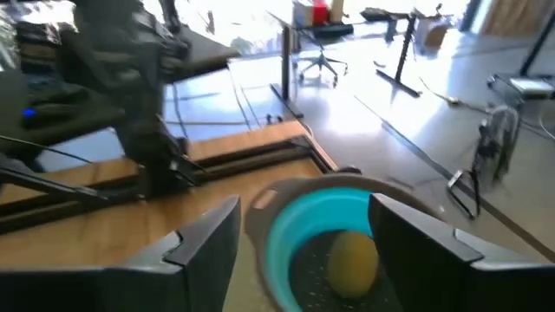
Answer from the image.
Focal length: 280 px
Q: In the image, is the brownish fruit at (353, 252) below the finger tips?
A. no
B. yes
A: B
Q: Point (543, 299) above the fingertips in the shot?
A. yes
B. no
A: B
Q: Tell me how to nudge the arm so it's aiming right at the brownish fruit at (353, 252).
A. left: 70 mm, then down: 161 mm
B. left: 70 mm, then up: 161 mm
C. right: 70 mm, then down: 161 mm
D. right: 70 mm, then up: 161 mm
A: C
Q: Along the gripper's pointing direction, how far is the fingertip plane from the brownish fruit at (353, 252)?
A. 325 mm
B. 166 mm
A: B
